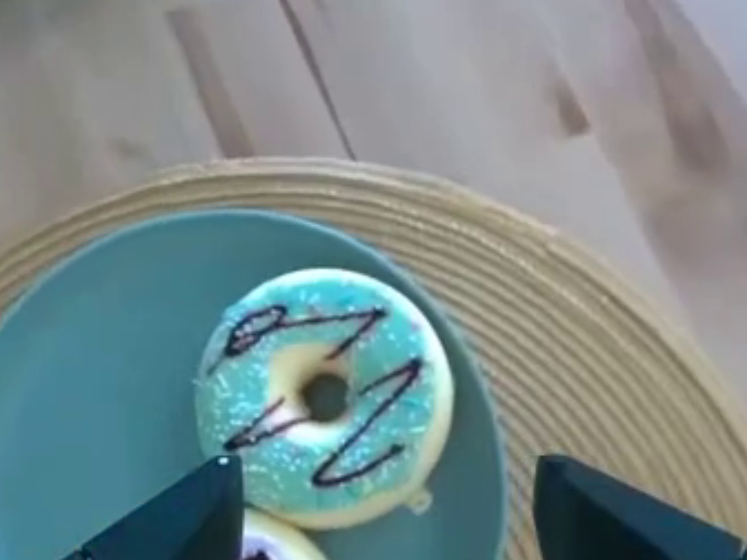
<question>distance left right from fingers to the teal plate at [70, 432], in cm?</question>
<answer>Just about 10.3 centimeters to the left.</answer>
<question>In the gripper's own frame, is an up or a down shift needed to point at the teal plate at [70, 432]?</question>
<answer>Shift down.</answer>
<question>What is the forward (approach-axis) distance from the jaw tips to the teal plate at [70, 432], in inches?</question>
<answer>Approximately 5.2 inches.</answer>
